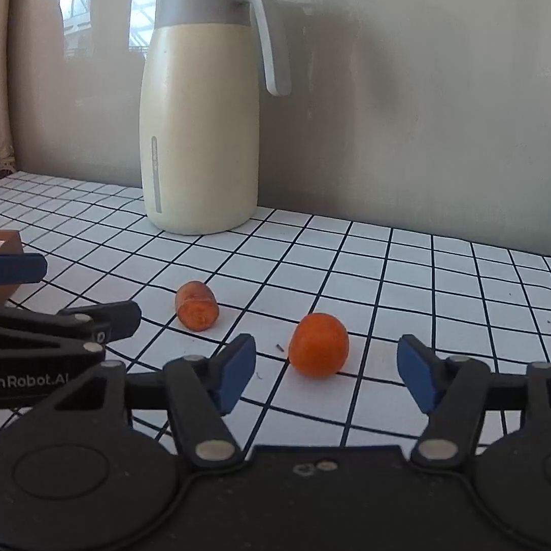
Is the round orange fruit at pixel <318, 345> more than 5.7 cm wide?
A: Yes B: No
B
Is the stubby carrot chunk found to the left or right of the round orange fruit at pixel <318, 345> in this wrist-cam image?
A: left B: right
A
